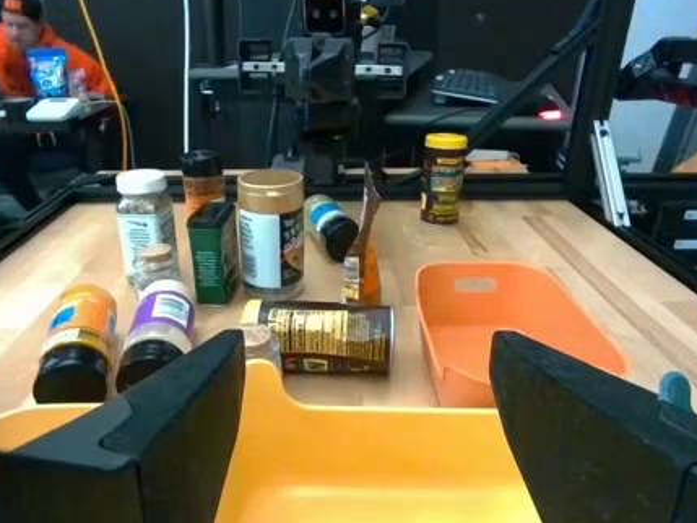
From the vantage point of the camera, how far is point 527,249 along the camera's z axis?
1.992 ft

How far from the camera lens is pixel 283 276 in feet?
1.554

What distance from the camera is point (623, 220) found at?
0.682 meters

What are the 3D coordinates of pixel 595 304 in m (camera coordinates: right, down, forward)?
(0.222, 0.039, 0.495)

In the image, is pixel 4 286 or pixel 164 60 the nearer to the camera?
pixel 4 286

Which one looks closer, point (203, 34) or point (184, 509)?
point (184, 509)

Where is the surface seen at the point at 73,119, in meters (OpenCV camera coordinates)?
(-1.064, -0.552, 1.947)

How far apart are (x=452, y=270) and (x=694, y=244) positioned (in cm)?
57.0

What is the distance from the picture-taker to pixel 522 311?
425 millimetres

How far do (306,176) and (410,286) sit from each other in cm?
29.4

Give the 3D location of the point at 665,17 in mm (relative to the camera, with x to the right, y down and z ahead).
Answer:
(1399, -1086, 2443)

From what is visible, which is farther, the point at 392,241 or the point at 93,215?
the point at 93,215

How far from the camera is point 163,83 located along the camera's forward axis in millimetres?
2382

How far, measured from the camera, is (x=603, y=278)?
0.546 meters

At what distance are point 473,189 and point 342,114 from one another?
0.223 m

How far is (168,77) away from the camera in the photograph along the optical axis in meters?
2.368

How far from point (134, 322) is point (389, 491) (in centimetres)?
21.0

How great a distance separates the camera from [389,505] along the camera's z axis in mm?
279

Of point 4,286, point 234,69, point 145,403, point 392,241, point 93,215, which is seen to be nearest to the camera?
point 145,403

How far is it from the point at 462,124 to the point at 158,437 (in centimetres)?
100.9

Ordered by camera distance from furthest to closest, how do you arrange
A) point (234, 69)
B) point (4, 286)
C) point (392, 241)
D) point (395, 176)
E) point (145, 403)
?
1. point (234, 69)
2. point (395, 176)
3. point (392, 241)
4. point (4, 286)
5. point (145, 403)

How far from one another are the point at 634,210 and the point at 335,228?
48.7cm

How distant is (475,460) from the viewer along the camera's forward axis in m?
0.285
